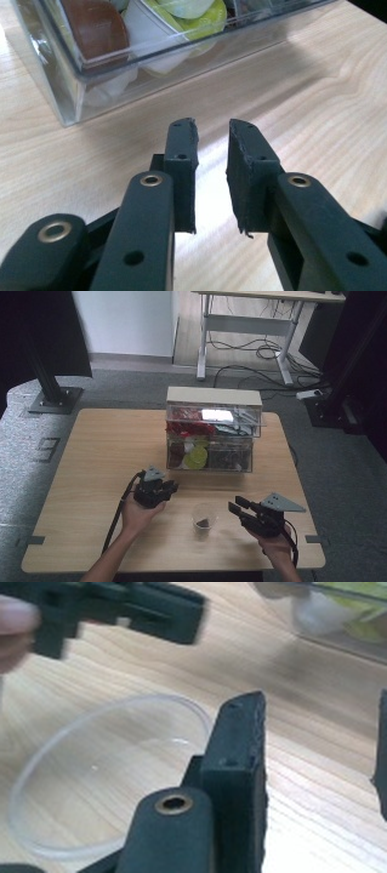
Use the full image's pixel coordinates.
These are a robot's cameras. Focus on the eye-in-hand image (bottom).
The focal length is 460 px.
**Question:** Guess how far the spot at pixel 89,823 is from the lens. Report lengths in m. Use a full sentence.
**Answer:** The spot at pixel 89,823 has a depth from the camera of 0.278 metres.

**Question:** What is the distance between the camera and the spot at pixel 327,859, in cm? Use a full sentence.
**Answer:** The range from the camera to the spot at pixel 327,859 is 20.8 centimetres.

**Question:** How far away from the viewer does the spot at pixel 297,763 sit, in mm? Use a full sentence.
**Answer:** The estimated depth of the spot at pixel 297,763 from the camera is 258 millimetres.

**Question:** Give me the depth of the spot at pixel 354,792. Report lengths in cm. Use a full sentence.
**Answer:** The range from the camera to the spot at pixel 354,792 is 22.9 centimetres.

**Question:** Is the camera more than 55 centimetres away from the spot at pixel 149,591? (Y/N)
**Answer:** N.

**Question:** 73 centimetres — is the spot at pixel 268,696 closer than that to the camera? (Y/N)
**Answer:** Y.

